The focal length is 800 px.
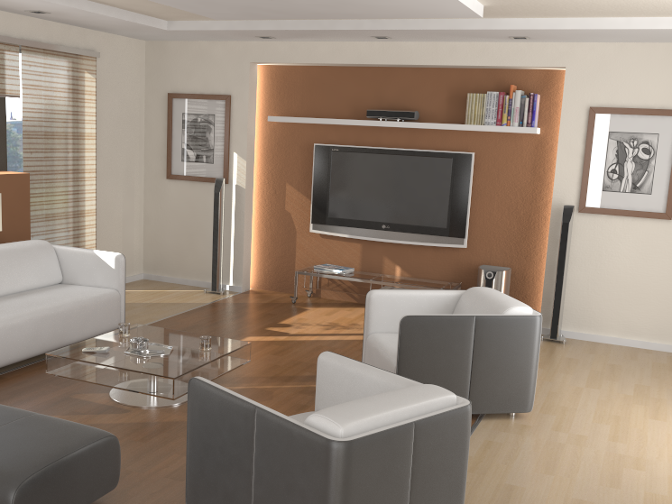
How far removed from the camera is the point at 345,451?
2652mm

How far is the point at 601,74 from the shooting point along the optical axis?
6728 millimetres

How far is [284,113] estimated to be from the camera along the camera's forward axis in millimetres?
8106

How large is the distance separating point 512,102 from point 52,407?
4613 millimetres

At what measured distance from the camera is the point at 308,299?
8.06 m

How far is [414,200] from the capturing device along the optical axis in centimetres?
761

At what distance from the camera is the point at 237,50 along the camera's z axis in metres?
7.94

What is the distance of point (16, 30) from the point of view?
21.9ft

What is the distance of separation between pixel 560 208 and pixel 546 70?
4.04 feet

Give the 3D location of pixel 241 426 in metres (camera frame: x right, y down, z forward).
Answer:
(-0.36, 0.66, 3.01)

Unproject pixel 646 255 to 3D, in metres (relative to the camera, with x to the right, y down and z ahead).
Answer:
(2.59, 0.03, 6.75)

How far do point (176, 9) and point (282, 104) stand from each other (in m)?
1.80

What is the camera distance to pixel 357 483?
2704mm

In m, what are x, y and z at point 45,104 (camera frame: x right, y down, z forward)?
(-2.56, -1.30, 7.04)

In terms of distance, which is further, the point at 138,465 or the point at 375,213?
the point at 375,213

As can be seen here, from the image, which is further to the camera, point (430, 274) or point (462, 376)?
point (430, 274)

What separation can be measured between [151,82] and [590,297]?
4.86 m

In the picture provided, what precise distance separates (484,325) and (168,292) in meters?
4.20

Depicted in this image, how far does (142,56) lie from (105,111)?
0.84 m

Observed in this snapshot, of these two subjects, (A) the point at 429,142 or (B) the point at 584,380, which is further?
(A) the point at 429,142

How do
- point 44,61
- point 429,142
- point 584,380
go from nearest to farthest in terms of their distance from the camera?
point 584,380 → point 44,61 → point 429,142

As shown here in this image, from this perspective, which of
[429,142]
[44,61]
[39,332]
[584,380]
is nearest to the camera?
[39,332]

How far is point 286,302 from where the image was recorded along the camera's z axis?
7.87m
